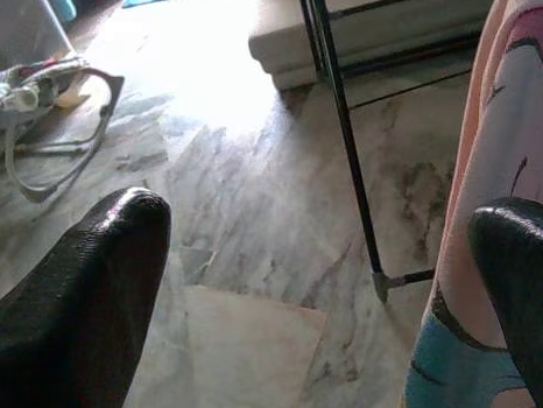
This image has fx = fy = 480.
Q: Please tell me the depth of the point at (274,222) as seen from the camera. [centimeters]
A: I'd estimate 108.6 cm.
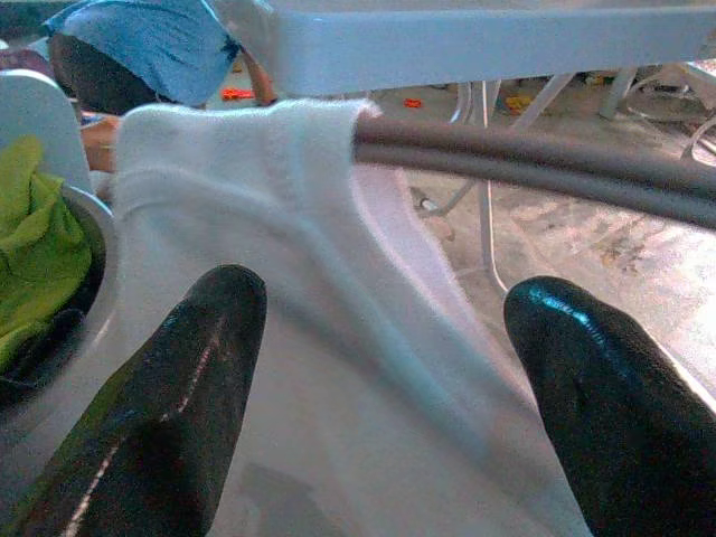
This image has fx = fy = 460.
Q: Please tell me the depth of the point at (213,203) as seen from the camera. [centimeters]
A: I'd estimate 11.3 cm.
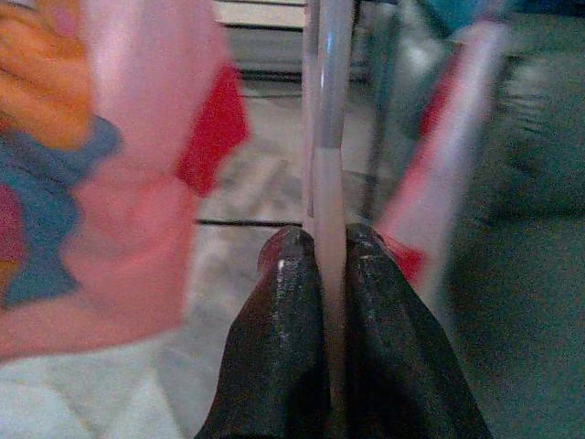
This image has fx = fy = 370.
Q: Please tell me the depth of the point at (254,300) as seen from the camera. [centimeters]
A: I'd estimate 6.9 cm.
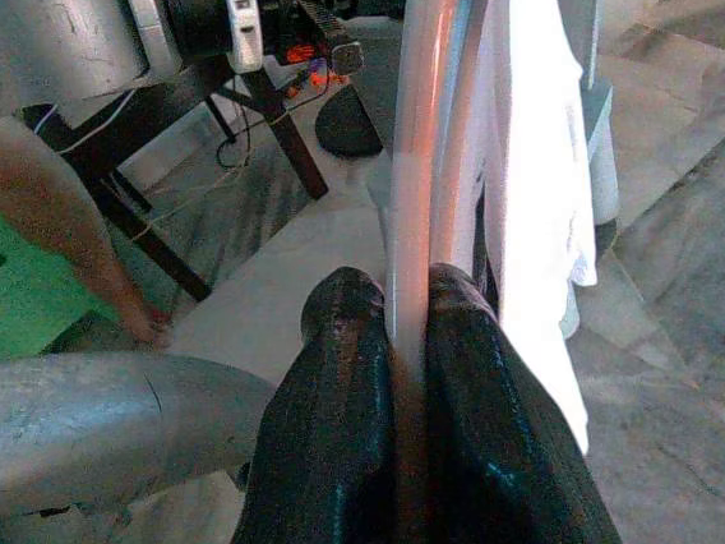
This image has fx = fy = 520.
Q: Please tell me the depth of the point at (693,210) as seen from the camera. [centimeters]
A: I'd estimate 89.4 cm.
